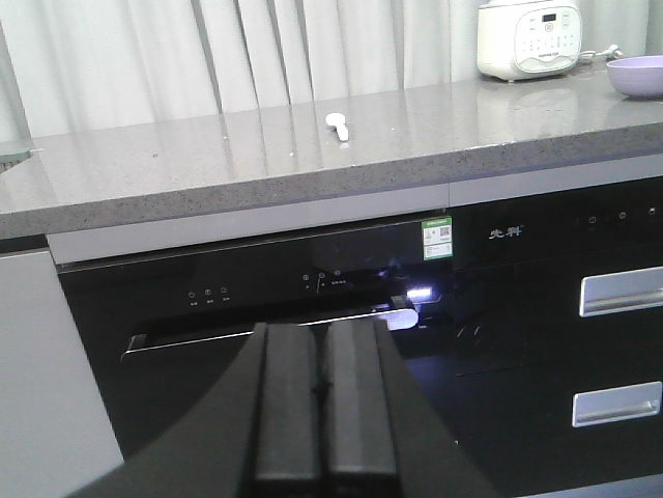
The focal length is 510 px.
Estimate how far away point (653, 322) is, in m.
0.868
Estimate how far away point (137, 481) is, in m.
0.064
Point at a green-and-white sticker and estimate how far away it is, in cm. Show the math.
Location: (438, 237)
Endpoints: (436, 219), (438, 259)
Apparent span = √((438 − 436)² + (259 − 219)²) = 40 px
Real span ≈ 6.5 cm
Depth = focal length × real span / apparent span = 510 × 6.5 / 40 = 82.9 cm
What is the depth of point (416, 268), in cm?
79.9
